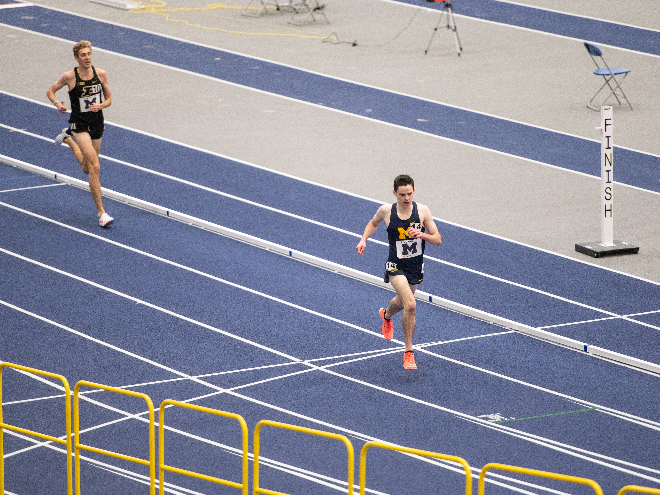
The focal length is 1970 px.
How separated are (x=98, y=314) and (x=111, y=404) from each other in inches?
148

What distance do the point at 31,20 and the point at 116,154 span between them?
17.5m

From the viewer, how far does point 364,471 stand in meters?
12.7

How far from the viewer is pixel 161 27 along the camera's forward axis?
47.7 meters

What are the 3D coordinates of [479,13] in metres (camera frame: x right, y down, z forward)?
(3.84, -6.04, 50.76)

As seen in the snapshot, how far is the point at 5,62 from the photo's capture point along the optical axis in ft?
136

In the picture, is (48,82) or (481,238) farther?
(48,82)

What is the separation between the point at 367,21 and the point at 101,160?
19.3m

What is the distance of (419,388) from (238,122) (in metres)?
17.5

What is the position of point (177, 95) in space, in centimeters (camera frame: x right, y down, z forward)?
(-291, -290, 3767)

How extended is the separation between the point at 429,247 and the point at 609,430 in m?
9.24

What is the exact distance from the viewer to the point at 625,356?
19.0m

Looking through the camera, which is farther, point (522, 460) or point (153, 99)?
point (153, 99)

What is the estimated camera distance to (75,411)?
1318cm

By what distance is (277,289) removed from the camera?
22472 mm

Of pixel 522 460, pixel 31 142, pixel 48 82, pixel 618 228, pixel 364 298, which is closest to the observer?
pixel 522 460

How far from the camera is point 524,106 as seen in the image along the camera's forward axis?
3673cm

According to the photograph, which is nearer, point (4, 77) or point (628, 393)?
point (628, 393)

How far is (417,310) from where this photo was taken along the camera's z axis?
21.7m

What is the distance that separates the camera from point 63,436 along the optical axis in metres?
16.0

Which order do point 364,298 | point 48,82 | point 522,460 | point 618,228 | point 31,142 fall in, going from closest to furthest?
1. point 522,460
2. point 364,298
3. point 618,228
4. point 31,142
5. point 48,82

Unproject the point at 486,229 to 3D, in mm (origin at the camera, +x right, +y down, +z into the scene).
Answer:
(2079, -245, 26225)

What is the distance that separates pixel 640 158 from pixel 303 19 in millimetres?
19498
